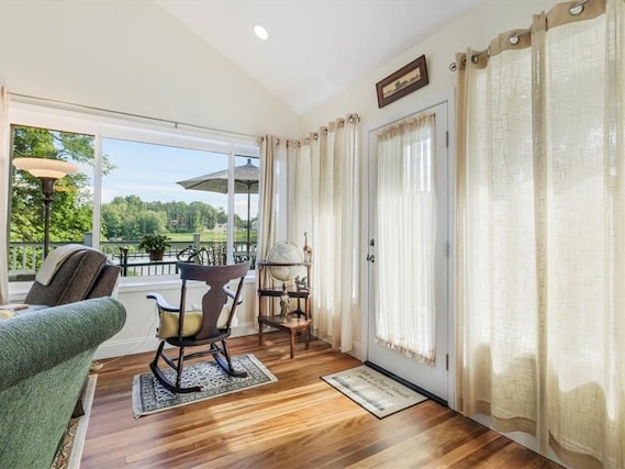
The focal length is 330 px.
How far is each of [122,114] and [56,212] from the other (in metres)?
1.10

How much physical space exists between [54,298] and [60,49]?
7.40ft

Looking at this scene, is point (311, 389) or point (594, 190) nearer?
point (594, 190)

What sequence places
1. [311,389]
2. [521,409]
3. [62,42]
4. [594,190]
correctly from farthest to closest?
[62,42]
[311,389]
[521,409]
[594,190]

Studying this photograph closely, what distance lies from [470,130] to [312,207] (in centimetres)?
199

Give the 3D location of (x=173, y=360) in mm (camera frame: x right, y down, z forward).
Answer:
(-1195, 1084, 2880)

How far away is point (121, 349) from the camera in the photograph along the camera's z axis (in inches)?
126

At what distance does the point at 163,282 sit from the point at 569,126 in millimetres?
3522

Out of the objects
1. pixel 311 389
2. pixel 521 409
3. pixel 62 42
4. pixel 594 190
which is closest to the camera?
pixel 594 190

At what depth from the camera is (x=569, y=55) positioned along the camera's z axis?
5.26 ft

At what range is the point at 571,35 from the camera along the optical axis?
1592 mm

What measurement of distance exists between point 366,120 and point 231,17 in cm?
158

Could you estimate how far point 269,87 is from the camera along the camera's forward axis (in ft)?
12.9

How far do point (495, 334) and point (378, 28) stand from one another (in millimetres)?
2318

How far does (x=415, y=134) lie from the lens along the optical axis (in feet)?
8.32

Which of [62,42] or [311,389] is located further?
[62,42]

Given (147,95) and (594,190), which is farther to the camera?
(147,95)

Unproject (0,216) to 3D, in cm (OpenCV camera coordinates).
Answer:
(-251, -14, 272)

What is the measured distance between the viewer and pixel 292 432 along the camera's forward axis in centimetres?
196

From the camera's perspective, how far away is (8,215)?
115 inches

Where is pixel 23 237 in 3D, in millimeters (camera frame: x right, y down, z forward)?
(-2579, 29, 3016)

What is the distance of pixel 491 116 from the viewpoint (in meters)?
1.93

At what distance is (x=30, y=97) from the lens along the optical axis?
2865 mm
